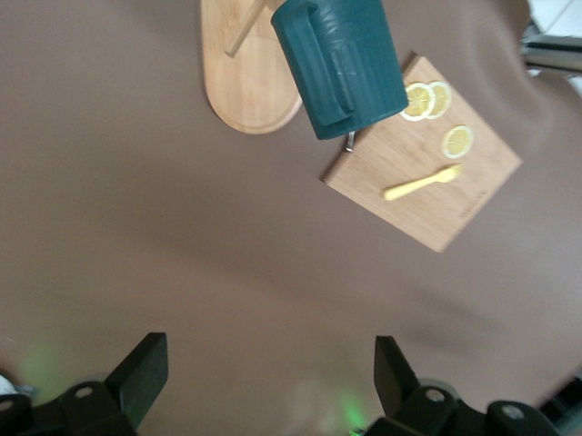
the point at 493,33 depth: 21.6 inches.
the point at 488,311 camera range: 36.9 inches.
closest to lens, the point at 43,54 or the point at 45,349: The point at 43,54.
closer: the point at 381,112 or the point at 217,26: The point at 381,112.
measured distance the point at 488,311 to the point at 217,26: 36.7 inches.
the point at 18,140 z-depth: 17.3 inches.
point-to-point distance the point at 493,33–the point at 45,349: 35.5 inches.
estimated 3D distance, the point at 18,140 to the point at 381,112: 17.7 inches.
